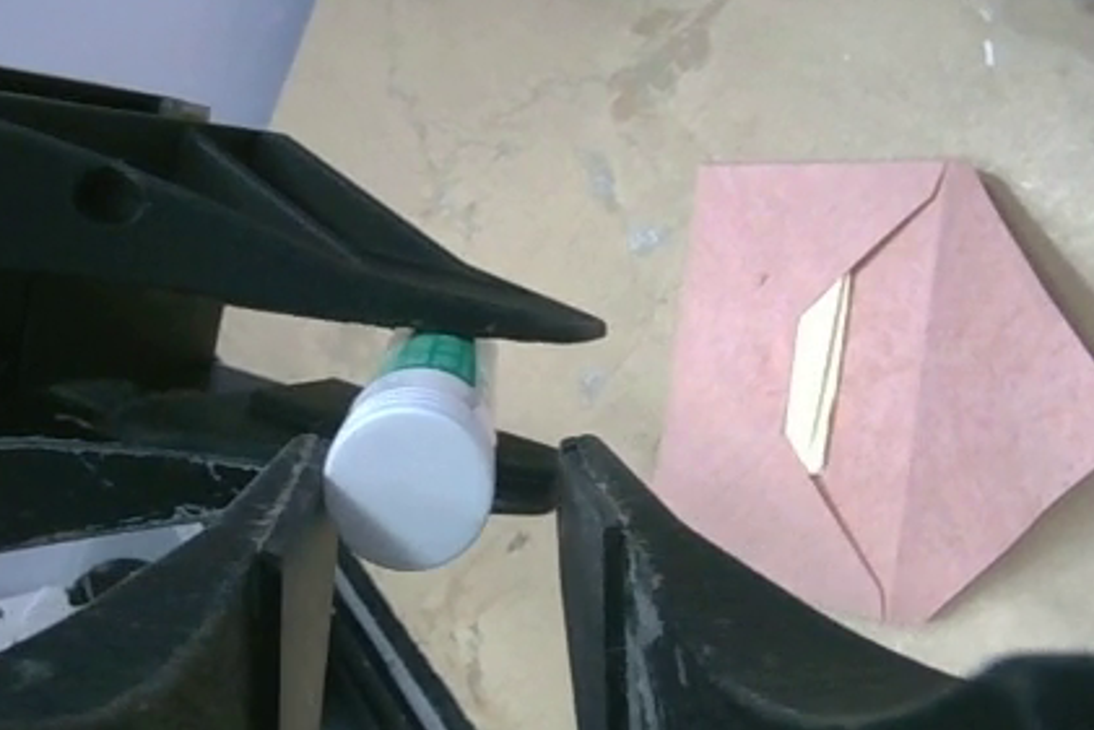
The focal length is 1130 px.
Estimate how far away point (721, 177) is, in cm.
46.7
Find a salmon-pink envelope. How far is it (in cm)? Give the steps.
Location: (895, 398)
Edges: (872, 617), (937, 162)
Apparent span = √((937 - 872)² + (617 - 162)²) = 460 px
Physical span ≈ 16.3 cm
Distance = focal length × physical span / apparent span = 1130 × 16.3 / 460 = 40.0 cm
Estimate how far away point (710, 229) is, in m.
0.469
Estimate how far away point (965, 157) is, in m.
0.390
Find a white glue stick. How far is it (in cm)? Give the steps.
Location: (411, 448)
Edges: (331, 452), (492, 452)
Apparent span = 492 - 331 = 161 px
Physical span ≈ 1.9 cm
Distance = focal length × physical span / apparent span = 1130 × 1.9 / 161 = 13.3 cm
